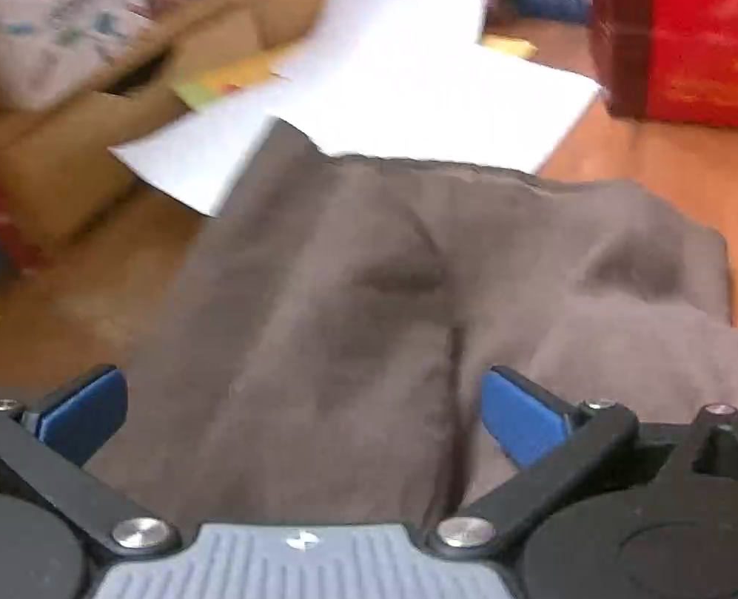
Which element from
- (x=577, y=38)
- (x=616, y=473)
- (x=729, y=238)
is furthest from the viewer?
(x=577, y=38)

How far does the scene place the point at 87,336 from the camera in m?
0.275

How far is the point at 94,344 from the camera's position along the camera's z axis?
0.271 m

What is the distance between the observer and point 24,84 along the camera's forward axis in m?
0.277

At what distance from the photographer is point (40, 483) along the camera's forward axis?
0.065 meters

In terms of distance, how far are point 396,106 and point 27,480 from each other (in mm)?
355

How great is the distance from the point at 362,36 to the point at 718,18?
0.305 m

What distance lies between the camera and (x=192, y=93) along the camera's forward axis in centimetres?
37.4

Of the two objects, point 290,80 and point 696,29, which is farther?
point 290,80

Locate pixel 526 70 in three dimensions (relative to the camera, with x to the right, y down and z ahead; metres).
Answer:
(0.128, -0.174, 0.394)

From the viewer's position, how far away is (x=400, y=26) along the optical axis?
0.455 metres

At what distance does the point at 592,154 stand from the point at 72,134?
0.337 metres

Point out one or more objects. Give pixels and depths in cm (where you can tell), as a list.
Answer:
- wooden table (674,173): 29.4 cm
- brown garment (378,293)

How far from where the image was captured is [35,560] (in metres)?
0.049

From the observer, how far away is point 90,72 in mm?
314

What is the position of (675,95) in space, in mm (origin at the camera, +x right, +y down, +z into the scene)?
(217, -132, 321)

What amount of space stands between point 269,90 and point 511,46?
21.2cm

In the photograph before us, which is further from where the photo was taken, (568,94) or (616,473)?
(568,94)
